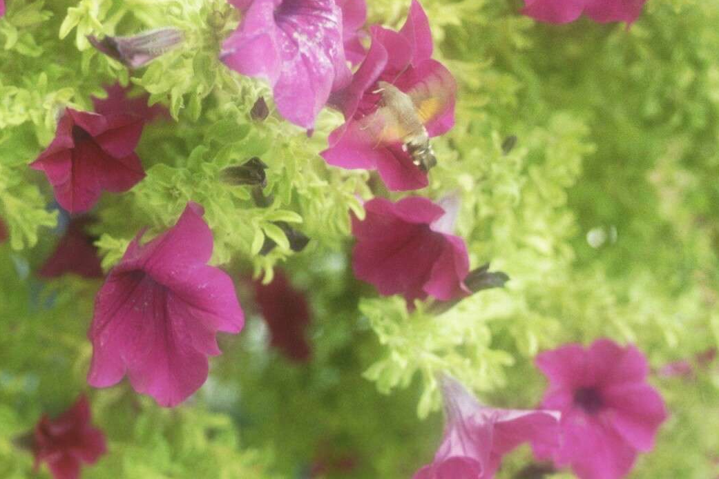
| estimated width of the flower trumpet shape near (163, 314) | 6.0 cm |
